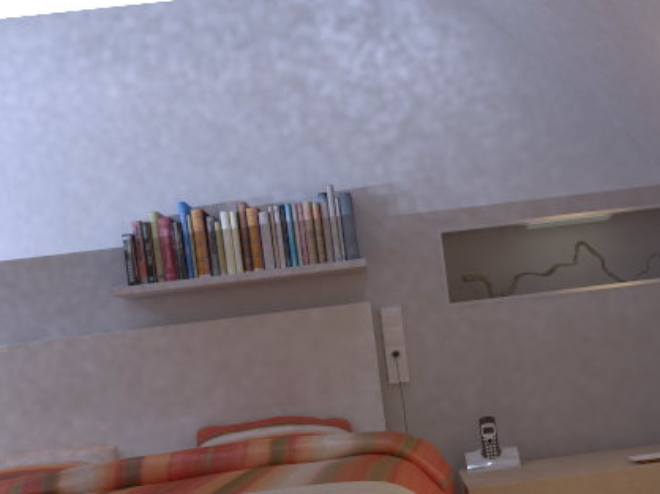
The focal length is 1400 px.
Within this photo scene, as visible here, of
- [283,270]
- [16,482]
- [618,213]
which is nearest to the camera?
[16,482]

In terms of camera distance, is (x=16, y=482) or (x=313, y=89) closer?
(x=16, y=482)

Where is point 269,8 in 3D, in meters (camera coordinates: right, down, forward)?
(-0.22, -0.89, 5.45)

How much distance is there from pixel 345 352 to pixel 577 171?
113 cm

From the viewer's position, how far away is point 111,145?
544cm

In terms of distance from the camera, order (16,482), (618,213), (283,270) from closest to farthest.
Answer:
(16,482), (283,270), (618,213)

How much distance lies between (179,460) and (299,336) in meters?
1.12

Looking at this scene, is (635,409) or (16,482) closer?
(16,482)

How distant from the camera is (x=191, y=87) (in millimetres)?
5440

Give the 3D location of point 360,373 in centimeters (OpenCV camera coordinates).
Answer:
(11, 47, 521)

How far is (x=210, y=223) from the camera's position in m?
5.20

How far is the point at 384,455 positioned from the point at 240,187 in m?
1.57

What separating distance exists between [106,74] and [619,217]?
6.76 ft

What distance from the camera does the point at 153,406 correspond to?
5240 millimetres

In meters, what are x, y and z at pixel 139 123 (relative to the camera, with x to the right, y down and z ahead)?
(-0.70, -0.45, 5.44)

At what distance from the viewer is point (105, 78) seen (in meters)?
5.46

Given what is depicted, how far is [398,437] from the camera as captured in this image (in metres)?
4.28

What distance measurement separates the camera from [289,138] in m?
5.40

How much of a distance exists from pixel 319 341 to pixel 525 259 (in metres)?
0.96

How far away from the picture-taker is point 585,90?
524 cm

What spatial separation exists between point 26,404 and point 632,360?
226cm

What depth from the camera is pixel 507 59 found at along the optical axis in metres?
5.39
